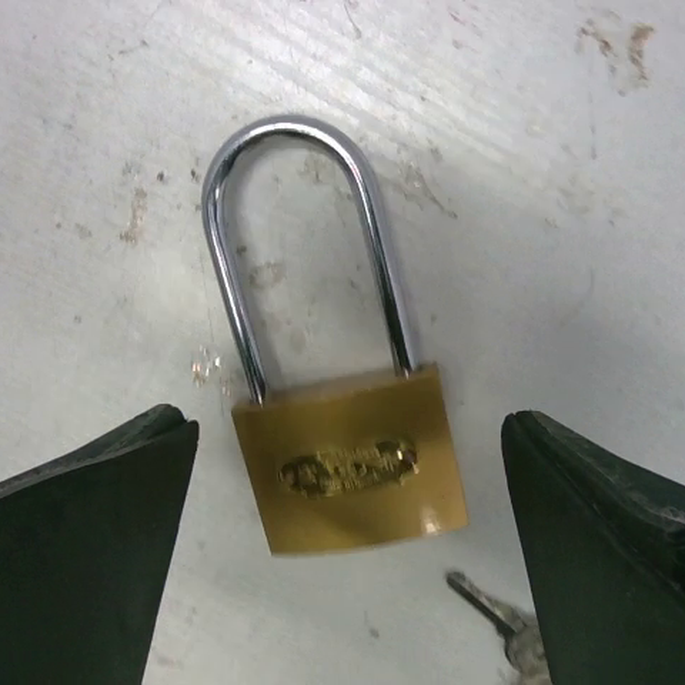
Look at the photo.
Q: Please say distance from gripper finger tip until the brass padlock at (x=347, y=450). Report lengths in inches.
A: 0.6
